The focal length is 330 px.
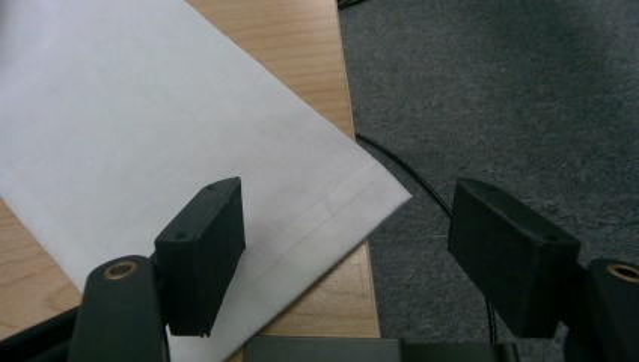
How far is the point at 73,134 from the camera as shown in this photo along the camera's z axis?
143 mm

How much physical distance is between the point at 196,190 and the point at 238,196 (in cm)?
4.2

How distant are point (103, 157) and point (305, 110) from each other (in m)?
0.087

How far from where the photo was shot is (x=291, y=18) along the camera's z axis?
0.542ft

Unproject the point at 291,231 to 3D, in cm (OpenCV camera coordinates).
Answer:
(-0.9, 1.7, 11.1)

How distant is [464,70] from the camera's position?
941 mm

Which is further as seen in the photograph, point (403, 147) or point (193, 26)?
point (403, 147)

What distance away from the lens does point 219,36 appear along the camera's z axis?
165mm

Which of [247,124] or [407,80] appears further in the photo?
[407,80]

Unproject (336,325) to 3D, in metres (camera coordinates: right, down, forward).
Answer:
(0.006, 0.043, 0.099)

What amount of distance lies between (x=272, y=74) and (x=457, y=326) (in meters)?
0.689

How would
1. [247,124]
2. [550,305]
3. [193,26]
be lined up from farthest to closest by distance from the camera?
1. [193,26]
2. [247,124]
3. [550,305]

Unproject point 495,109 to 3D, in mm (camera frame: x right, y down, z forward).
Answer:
(472, -193, 867)

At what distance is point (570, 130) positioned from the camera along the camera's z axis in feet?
2.680

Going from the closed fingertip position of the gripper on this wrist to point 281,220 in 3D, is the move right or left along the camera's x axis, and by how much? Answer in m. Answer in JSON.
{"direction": "left", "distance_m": 0.022}

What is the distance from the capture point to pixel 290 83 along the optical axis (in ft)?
0.472

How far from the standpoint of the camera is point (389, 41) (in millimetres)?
1027

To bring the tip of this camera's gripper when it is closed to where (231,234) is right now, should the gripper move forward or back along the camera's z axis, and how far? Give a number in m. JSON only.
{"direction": "back", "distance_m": 0.029}

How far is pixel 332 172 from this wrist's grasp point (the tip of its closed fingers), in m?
0.014

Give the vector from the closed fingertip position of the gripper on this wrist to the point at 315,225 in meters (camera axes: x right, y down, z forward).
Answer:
(-0.010, 0.007, -0.001)

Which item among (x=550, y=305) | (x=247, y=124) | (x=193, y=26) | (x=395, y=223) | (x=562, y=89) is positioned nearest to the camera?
(x=550, y=305)

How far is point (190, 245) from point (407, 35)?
1122 millimetres

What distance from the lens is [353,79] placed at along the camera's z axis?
968 millimetres

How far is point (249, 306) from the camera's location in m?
0.101

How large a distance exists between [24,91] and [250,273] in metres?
0.154

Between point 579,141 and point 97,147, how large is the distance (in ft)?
3.266
